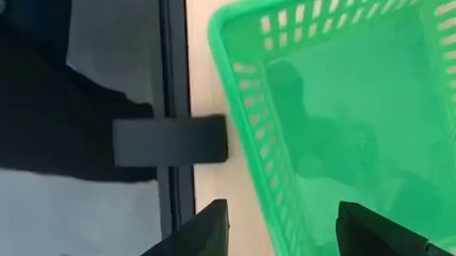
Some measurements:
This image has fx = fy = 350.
<question>Left or right: where is the green basket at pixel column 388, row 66 relative to the jaws?</question>
<answer>right</answer>
<question>Project the fingertip-to-green basket vector onto the approach axis: how long is it (millimeters)? No need to be exact.</question>
<answer>80 millimeters</answer>
